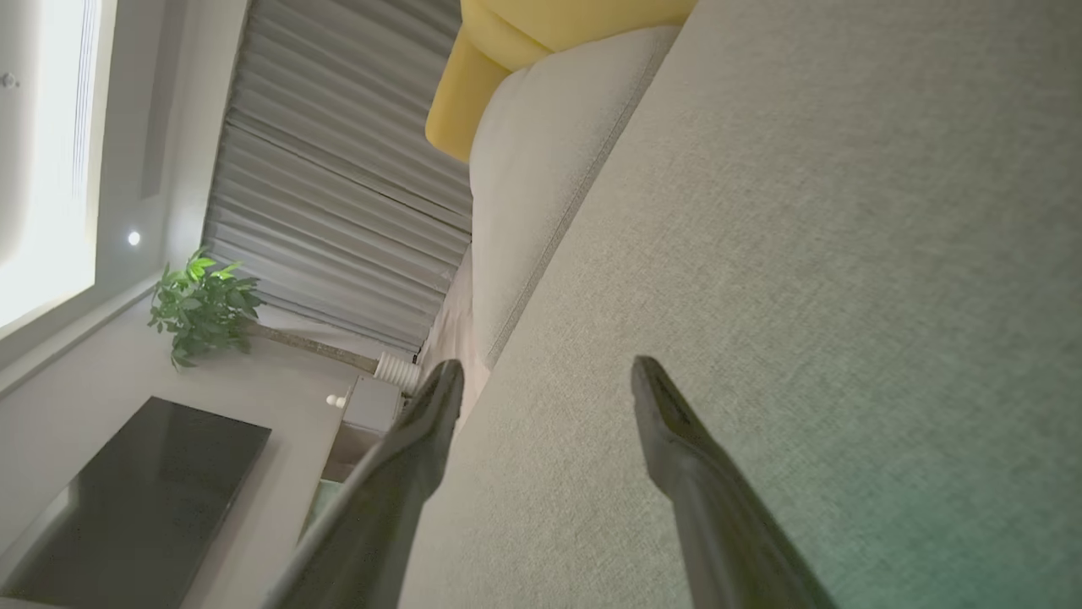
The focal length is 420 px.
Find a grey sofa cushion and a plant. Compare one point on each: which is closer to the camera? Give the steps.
Grey sofa cushion: pixel (821, 248), depth ≈ 14.1 cm
Plant: pixel (204, 303), depth ≈ 281.2 cm
Depths: 14.1 < 281.2
Closer: grey sofa cushion
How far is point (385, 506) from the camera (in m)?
0.07
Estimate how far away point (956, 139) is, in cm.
11.3
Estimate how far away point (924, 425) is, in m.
0.10
